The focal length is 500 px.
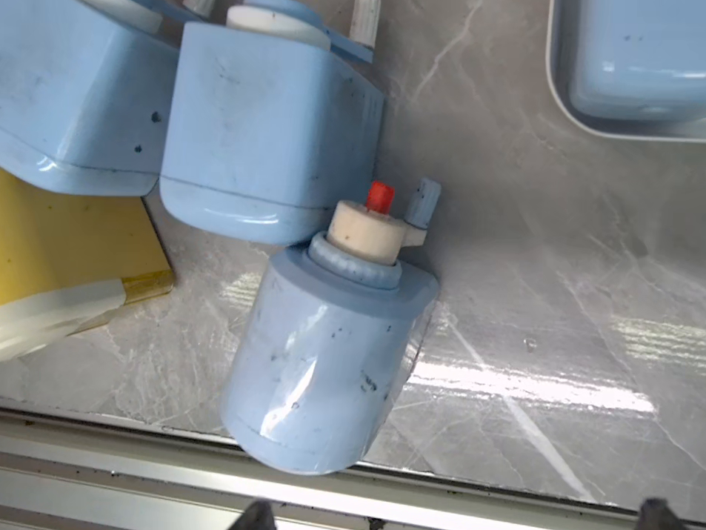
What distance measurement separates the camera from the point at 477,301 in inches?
9.09

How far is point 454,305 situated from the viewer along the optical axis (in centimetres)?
23.5

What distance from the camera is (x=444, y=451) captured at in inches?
9.65

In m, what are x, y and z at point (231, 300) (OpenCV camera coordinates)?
(-0.058, 0.016, 0.274)

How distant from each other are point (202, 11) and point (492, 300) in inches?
7.15

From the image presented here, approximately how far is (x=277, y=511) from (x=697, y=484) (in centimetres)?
21.2

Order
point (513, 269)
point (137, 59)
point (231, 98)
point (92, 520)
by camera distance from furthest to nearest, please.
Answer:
point (92, 520) > point (513, 269) > point (137, 59) > point (231, 98)

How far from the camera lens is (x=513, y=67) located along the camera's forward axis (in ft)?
0.698

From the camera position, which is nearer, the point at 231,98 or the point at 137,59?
the point at 231,98

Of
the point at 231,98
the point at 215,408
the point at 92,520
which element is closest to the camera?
the point at 231,98

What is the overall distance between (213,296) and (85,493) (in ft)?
0.439

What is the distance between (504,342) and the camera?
0.751 feet

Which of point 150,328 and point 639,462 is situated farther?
point 150,328

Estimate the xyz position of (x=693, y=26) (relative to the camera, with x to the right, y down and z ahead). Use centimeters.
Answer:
(9.4, -6.2, 12.0)

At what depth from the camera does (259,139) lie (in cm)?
17.1

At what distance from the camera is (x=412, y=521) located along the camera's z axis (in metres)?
0.257

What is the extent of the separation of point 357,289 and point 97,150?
0.363 feet

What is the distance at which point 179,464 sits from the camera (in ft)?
0.974

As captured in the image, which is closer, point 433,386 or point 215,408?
point 433,386

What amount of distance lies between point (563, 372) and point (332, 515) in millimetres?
141

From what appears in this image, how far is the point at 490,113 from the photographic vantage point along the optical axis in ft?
0.717

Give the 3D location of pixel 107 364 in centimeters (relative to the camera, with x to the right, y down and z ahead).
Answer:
(-12.6, 4.8, 30.2)

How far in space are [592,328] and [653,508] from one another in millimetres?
144
